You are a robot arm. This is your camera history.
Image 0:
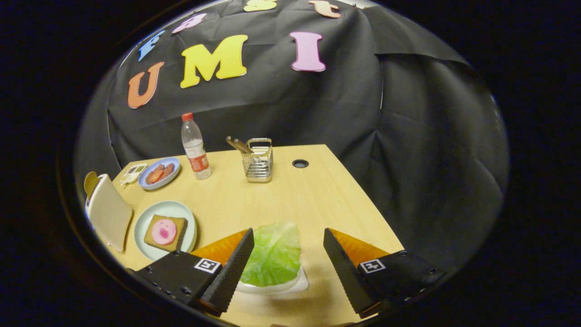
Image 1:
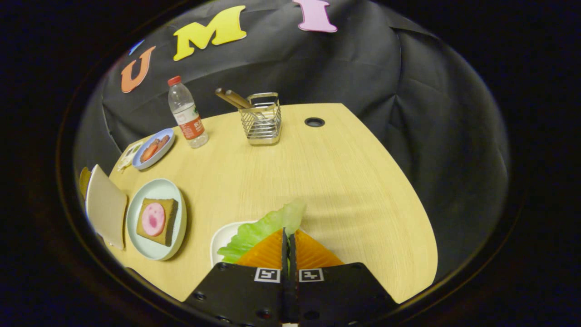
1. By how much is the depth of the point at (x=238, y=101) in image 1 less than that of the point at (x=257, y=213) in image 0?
8.9 centimeters
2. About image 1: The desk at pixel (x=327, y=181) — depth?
25.1 centimeters
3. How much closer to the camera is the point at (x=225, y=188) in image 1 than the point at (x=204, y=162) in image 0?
15.4 centimeters
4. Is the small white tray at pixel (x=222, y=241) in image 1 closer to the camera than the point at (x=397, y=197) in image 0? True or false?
true
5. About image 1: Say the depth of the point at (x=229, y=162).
29.8 centimeters
